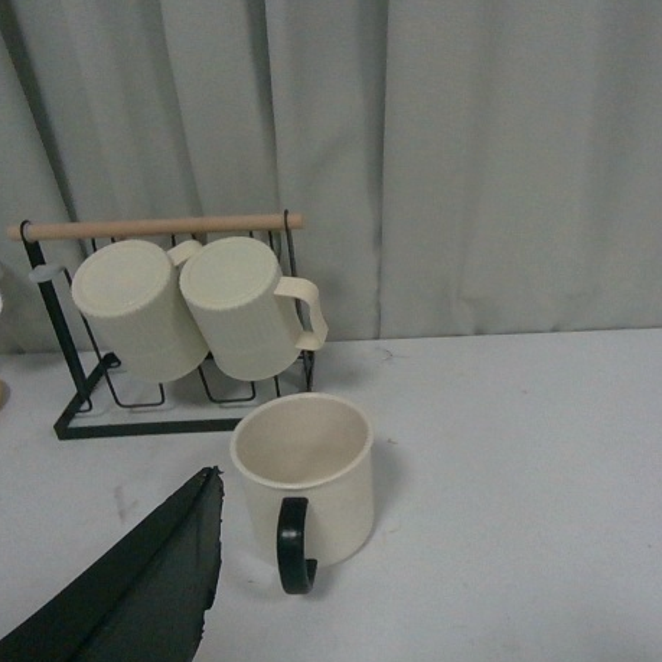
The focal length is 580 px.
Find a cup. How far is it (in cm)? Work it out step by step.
Position in the image: (302, 449)
Edge pixels: (288, 397), (334, 561)
Size in pixels = √((334 - 288)² + (561 - 397)²) = 170 px
Real size ≈ 11.7 cm
Distance from the camera = focal length · real size / size in pixels = 580 · 11.7 / 170 = 39.9 cm
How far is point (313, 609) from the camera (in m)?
0.365
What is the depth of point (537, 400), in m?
0.546
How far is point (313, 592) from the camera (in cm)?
37.5
